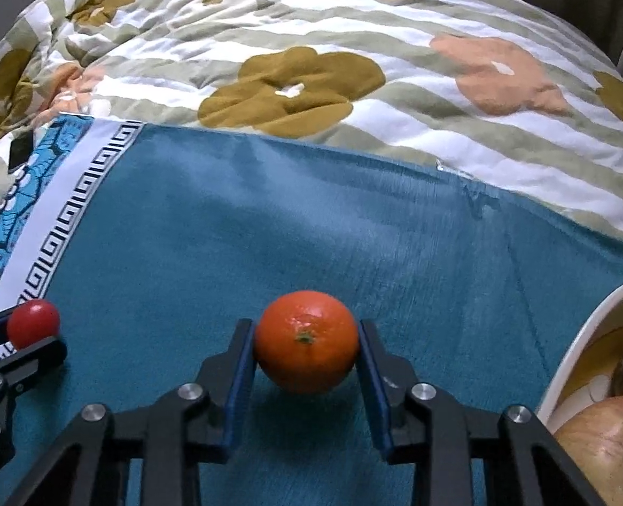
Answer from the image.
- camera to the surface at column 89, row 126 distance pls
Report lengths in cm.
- 21.6 cm
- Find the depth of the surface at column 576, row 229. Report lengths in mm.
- 151 mm
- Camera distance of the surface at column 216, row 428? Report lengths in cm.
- 6.6 cm
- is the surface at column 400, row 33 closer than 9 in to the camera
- No
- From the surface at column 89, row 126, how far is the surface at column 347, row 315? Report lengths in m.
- 0.261 m
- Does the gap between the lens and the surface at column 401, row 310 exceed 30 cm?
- No
